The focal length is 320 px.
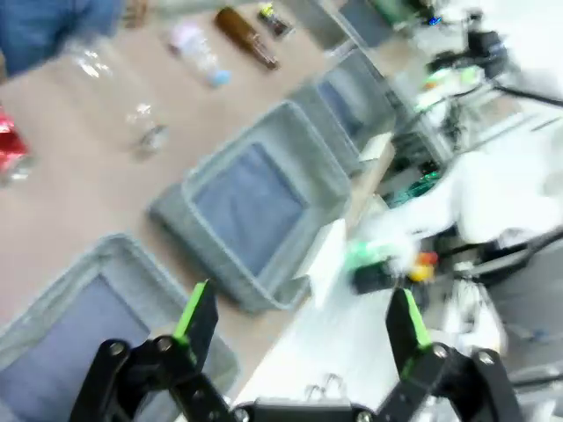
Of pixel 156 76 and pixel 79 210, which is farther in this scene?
pixel 156 76

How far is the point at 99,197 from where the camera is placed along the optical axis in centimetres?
41.4

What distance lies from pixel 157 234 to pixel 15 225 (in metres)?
0.219

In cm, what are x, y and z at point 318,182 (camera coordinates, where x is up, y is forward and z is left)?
(9.6, 67.1, -6.6)

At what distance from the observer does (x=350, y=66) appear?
2.812 feet

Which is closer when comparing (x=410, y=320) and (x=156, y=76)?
(x=410, y=320)

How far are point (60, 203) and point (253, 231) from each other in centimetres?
32.2

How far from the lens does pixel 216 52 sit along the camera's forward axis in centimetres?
68.6

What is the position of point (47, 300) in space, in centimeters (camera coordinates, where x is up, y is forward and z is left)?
(-7.9, 26.7, 25.8)

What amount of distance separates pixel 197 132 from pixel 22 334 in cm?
44.7

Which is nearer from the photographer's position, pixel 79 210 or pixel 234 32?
pixel 79 210

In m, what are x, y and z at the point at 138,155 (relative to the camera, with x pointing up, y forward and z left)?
(0.119, 0.476, 0.246)

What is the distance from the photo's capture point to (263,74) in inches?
29.30

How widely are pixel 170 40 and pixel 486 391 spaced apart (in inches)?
31.50

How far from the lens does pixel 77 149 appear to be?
41.8 cm

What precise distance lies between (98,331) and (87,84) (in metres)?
0.433

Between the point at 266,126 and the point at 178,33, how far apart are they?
0.331m

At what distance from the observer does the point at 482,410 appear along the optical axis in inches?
2.80

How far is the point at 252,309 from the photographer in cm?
45.9

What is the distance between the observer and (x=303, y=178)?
0.658 metres

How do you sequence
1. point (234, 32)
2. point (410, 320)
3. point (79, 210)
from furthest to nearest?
point (234, 32)
point (79, 210)
point (410, 320)

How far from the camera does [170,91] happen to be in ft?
1.844

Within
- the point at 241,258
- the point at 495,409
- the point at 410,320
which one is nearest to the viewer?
the point at 495,409
